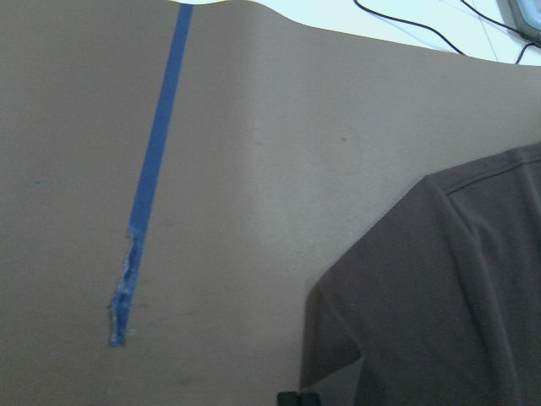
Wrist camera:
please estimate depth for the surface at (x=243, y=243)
21.7 cm
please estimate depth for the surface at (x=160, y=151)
23.6 cm
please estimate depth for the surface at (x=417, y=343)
20.7 cm
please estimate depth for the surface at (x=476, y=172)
27.8 cm
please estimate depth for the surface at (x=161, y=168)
23.0 cm
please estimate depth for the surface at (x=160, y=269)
20.1 cm
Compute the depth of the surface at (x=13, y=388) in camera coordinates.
16.4 cm
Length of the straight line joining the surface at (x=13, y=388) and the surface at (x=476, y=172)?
29.6 cm
